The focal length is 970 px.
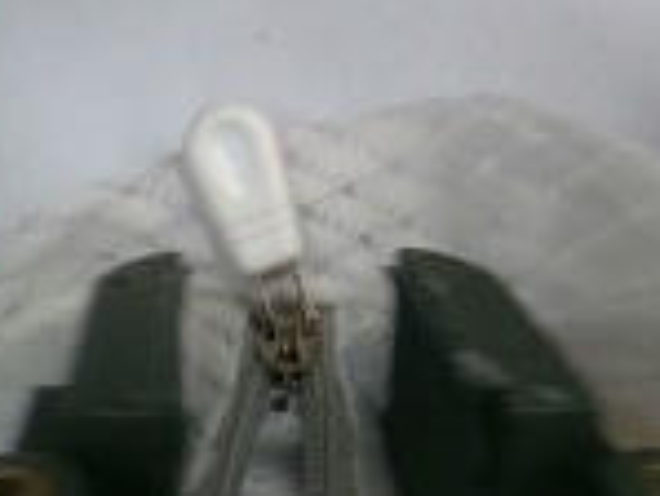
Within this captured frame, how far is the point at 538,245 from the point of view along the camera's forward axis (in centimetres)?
10.0

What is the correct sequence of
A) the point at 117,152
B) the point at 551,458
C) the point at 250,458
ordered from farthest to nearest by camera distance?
the point at 117,152 → the point at 250,458 → the point at 551,458

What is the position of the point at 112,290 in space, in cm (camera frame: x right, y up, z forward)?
(-2.0, -0.4, 8.6)

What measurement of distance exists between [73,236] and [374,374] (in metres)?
0.037

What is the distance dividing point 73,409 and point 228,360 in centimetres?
3.2

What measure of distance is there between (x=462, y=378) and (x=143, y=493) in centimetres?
2.5

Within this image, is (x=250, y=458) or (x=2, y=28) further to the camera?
(x=2, y=28)

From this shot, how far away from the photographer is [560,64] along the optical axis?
0.442 feet

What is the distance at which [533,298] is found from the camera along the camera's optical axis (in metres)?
0.098

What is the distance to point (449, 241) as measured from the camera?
10.4 cm

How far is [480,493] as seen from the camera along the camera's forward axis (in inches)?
2.68

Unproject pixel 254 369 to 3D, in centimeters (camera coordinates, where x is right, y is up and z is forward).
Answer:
(-0.8, -1.2, 9.6)

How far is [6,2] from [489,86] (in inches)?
2.67

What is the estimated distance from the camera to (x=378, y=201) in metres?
0.106

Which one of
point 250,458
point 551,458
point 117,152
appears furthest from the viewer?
point 117,152

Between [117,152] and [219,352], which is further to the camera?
[117,152]

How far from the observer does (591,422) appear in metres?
0.068

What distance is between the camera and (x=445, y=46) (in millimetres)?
135

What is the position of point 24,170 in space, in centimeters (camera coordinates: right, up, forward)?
(-4.0, 1.0, 12.3)

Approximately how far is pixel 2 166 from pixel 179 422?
6.9 cm

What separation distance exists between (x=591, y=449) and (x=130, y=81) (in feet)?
0.277

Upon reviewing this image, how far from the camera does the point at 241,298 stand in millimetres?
99

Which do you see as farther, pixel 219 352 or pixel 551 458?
pixel 219 352
